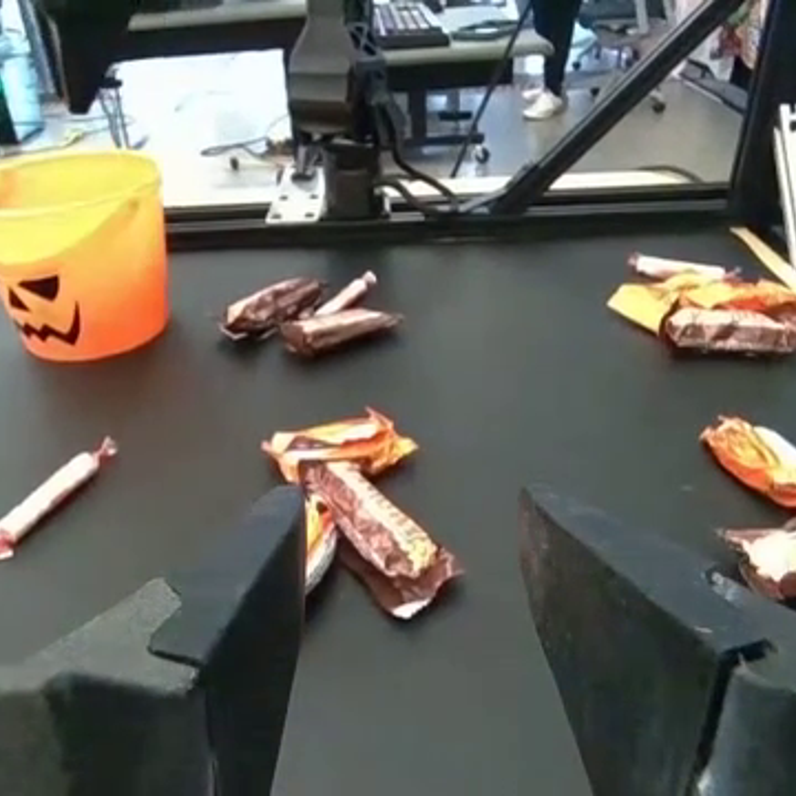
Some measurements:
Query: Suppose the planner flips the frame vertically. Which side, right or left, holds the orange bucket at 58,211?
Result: Left.
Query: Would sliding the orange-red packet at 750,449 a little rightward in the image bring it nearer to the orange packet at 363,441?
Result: No.
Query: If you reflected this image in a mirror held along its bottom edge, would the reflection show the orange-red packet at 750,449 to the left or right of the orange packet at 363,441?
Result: Right.
